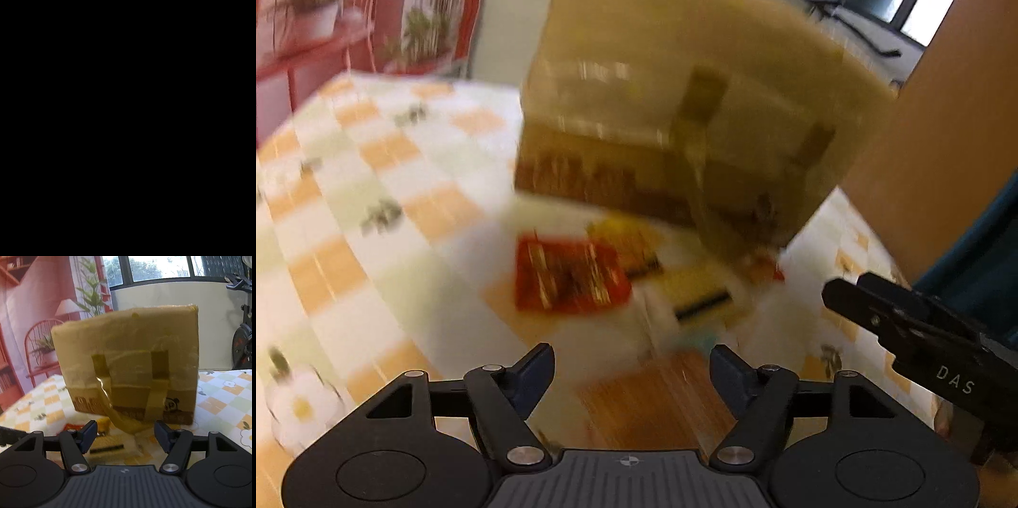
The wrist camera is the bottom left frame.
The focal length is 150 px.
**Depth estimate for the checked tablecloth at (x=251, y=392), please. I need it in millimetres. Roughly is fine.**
330 mm

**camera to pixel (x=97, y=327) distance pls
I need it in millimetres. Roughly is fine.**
257 mm

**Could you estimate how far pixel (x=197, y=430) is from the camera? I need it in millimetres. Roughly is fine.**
272 mm

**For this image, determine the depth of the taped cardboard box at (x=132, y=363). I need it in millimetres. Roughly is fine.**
267 mm

